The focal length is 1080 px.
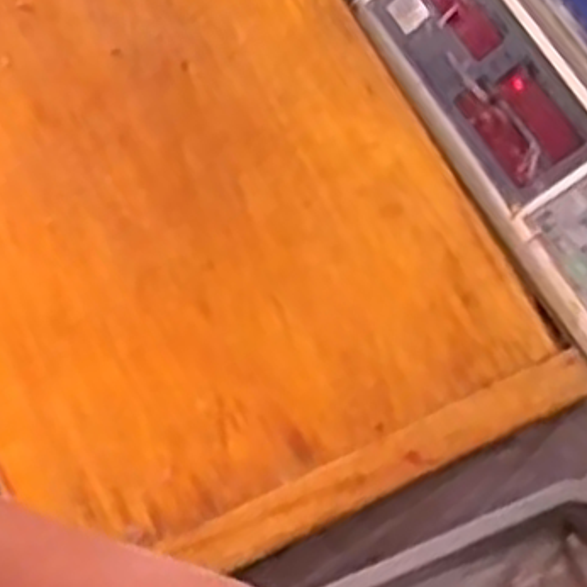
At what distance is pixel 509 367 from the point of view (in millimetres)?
709

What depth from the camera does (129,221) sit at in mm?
717

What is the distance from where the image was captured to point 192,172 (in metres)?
0.73

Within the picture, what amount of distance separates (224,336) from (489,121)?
9.34 inches

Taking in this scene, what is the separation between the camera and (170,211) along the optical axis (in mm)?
720

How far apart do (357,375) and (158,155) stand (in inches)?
7.87

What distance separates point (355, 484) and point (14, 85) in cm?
35.4

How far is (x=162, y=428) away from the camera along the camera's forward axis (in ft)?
2.20

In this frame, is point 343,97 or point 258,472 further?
point 343,97

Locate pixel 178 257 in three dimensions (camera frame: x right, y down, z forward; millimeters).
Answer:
(-76, -24, 714)

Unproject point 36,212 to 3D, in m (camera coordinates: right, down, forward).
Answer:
(-0.173, -0.054, 0.714)

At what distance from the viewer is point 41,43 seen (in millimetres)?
756

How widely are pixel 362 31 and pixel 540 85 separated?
0.448ft

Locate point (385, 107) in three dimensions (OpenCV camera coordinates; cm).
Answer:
(6.5, -13.1, 76.4)

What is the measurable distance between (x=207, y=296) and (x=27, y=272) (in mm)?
119

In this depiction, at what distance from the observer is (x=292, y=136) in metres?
0.75

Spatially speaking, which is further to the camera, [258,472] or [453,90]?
[453,90]

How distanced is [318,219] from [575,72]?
0.19 metres

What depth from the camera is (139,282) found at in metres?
0.71

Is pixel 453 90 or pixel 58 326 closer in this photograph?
pixel 58 326

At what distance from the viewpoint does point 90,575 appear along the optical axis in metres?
0.32
